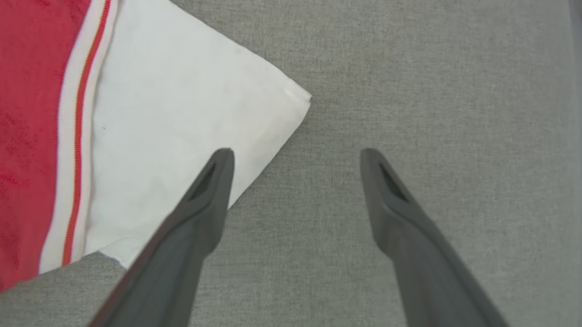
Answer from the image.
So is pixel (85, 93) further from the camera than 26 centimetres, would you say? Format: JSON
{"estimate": false}
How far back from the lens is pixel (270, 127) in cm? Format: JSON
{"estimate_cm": 18.1}
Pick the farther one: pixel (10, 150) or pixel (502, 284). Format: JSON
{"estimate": "pixel (502, 284)"}
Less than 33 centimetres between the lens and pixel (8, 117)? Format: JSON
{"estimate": true}
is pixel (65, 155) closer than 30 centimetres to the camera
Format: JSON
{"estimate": true}
